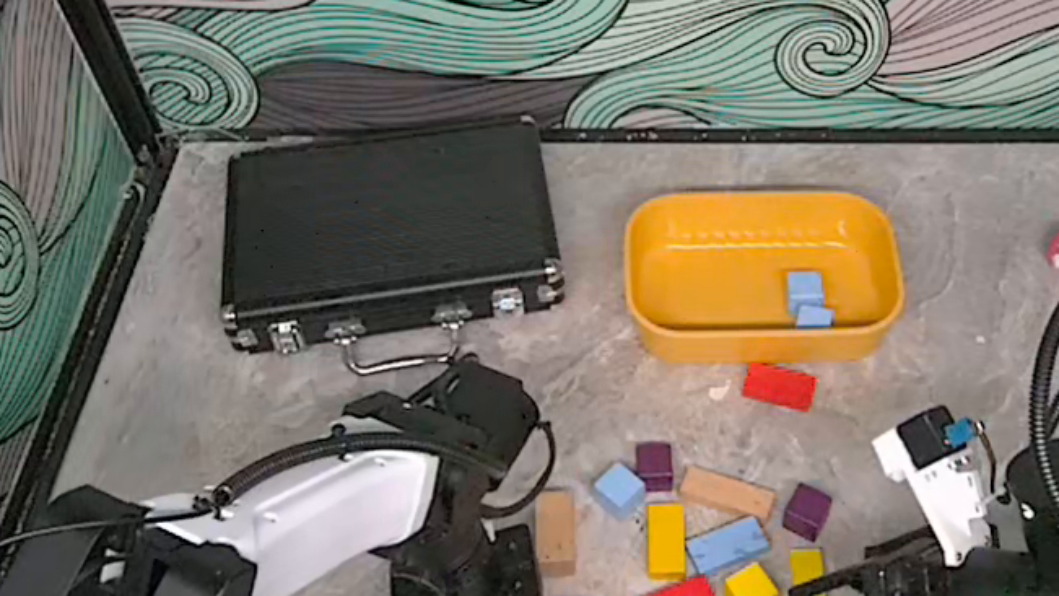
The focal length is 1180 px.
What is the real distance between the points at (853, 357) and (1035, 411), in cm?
43.4
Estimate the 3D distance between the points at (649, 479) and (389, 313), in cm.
27.5
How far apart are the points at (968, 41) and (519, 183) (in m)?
0.476
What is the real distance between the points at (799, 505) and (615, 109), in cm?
49.5
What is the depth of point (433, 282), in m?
1.032
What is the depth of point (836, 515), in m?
0.962
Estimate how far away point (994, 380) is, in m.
1.061
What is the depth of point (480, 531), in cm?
76.9
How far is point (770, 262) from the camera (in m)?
1.117
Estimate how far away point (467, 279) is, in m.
1.047
